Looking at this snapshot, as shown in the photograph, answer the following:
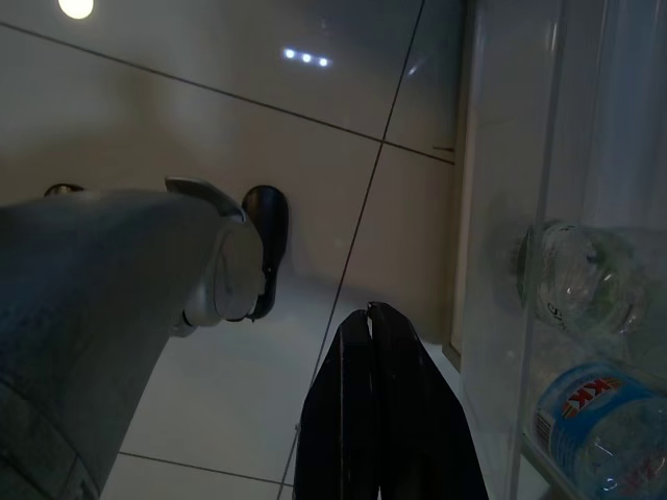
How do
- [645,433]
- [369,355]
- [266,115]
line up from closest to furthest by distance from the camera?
[369,355]
[645,433]
[266,115]

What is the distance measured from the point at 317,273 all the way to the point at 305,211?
98 mm

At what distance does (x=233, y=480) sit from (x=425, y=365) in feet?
2.46

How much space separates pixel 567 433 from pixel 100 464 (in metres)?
0.21

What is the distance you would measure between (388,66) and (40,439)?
24.56 inches

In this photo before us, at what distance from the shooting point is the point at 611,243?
22.7 cm

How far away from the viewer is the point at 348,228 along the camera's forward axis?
2.150 feet

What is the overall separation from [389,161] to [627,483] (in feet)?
1.69

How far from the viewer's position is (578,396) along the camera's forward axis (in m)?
0.22

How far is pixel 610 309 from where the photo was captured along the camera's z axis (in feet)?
0.73

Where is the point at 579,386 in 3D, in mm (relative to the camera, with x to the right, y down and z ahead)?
(131, 75, 221)

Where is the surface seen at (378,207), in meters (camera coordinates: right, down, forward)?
(0.071, -0.058, 0.654)

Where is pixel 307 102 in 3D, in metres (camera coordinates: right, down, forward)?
(-0.037, -0.210, 0.620)

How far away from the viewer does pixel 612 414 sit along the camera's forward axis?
198 mm

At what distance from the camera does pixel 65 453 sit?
11.2cm

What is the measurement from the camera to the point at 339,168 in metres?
0.64

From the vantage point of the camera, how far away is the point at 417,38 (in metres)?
0.62

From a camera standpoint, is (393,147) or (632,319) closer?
(632,319)

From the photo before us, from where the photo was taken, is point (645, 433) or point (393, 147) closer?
point (645, 433)

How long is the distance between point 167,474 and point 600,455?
69.1 centimetres

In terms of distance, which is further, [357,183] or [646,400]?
[357,183]

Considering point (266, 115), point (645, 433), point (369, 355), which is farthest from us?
point (266, 115)

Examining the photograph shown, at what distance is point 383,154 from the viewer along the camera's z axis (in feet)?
2.10
